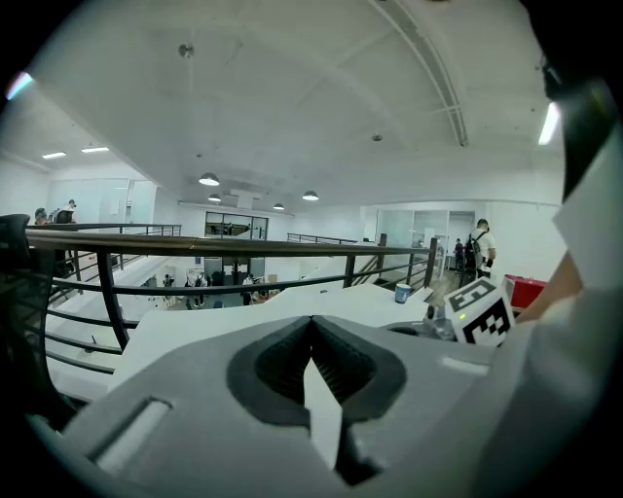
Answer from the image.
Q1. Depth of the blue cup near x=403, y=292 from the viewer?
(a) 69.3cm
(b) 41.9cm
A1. (a) 69.3cm

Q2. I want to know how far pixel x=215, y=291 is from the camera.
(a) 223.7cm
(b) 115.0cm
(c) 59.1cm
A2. (c) 59.1cm

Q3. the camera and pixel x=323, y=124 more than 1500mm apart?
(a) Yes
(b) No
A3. (a) Yes

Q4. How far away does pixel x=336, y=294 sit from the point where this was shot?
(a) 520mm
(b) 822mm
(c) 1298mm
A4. (b) 822mm

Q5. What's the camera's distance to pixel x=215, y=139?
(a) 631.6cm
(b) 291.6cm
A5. (b) 291.6cm

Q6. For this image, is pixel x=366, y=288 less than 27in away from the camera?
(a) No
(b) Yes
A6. (a) No

